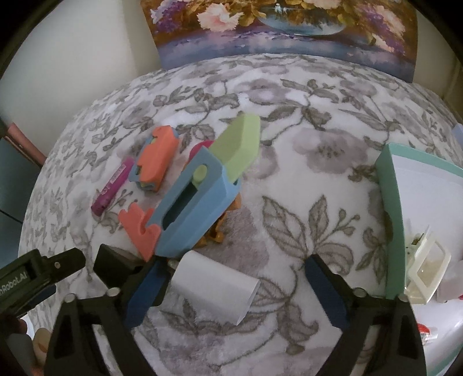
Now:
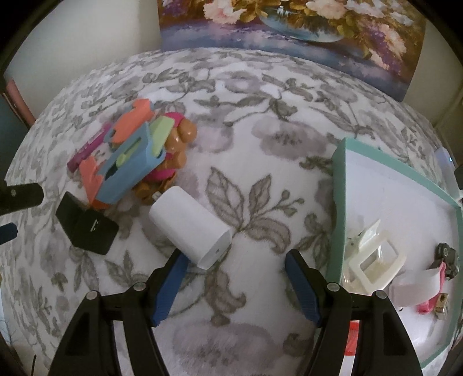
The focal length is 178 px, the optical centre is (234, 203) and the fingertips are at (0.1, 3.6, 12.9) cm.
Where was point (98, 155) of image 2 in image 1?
[125, 195]
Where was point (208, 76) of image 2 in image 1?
[226, 90]
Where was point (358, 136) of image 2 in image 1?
[390, 134]
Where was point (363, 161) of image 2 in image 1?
[404, 163]
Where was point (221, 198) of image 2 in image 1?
[281, 230]
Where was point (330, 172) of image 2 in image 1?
[376, 180]
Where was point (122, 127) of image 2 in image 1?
[147, 162]
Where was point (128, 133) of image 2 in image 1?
[156, 168]
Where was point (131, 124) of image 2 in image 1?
[158, 157]
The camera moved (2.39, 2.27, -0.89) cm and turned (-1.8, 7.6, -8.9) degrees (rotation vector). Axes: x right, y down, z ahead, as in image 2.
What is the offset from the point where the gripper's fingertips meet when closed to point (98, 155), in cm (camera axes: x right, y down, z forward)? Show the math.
Match in image 1: (125, 195)
Lens distortion: too large to triangulate
Depth ≈ 16.0 cm
Right of the camera ≈ -16.2 cm
Down from the camera ≈ -5.7 cm
From the fingertips = (right, down, depth) - fingertips = (-16.2, -5.7, 16.0) - (0.1, 3.6, 12.9) = (-16.3, -9.3, 3.1) cm
Would the fingertips close on that exact spot? no
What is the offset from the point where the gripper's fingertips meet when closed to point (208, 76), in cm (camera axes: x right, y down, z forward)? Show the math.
Match in image 1: (226, 90)
Lens distortion: too large to triangulate
Depth ≈ 21.0 cm
Right of the camera ≈ -3.8 cm
Down from the camera ≈ -18.6 cm
From the fingertips = (right, down, depth) - fingertips = (-3.8, -18.6, 21.0) - (0.1, 3.6, 12.9) = (-3.9, -22.2, 8.1) cm
Would the fingertips close on that exact spot? no
